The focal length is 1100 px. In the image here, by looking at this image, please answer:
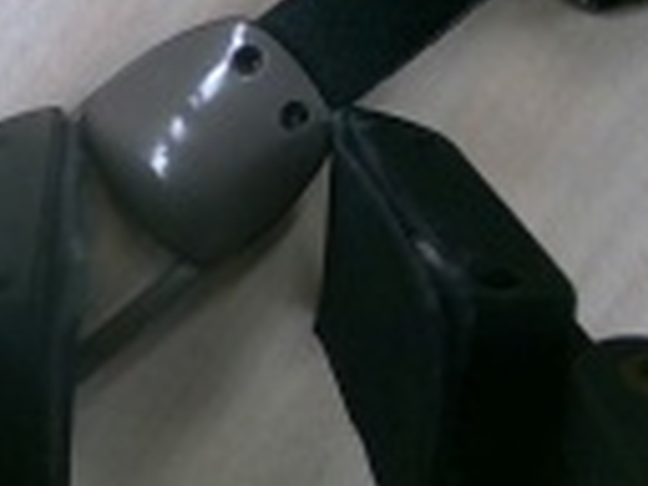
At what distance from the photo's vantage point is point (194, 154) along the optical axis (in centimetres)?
8.8

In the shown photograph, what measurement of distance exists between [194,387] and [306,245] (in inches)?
0.73

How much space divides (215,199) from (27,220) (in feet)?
0.060

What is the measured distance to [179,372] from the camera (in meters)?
0.114

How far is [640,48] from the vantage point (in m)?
0.121

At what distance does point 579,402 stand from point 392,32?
3.3 centimetres

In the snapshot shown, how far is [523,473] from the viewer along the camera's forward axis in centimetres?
7.9

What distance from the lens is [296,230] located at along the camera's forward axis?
0.115m

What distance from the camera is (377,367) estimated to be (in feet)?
0.282

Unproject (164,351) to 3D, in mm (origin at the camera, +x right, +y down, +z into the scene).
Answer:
(-17, 11, 113)

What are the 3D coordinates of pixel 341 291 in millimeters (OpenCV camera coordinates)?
(1, 4, 92)

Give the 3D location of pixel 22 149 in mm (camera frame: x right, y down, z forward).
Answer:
(-24, -7, 84)

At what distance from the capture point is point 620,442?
0.224 feet

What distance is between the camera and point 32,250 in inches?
2.85

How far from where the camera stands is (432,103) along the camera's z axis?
0.117 metres
